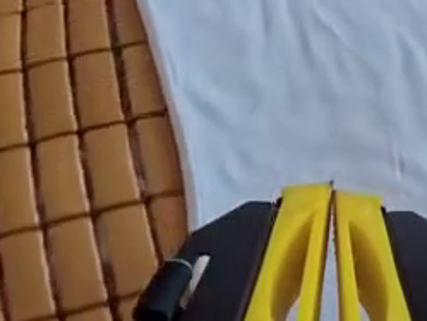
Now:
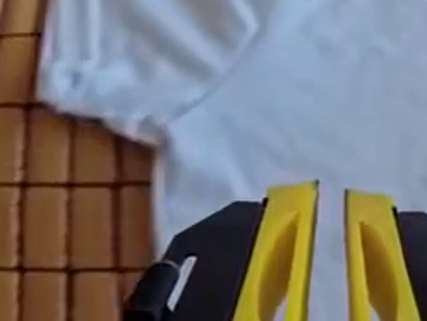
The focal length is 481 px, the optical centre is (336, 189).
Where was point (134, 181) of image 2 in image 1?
out of view
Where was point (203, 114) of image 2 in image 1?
out of view
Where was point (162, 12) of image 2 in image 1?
out of view
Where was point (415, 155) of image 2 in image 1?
out of view
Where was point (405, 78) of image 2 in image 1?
out of view
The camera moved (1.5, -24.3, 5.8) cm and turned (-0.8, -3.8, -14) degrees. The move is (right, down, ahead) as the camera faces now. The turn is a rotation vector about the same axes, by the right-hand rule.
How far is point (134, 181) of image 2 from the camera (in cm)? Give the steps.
In image 1: out of view, so can't triangulate
Estimated depth: about 24.6 cm
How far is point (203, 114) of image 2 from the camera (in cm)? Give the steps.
In image 1: out of view, so can't triangulate
Estimated depth: about 26.3 cm
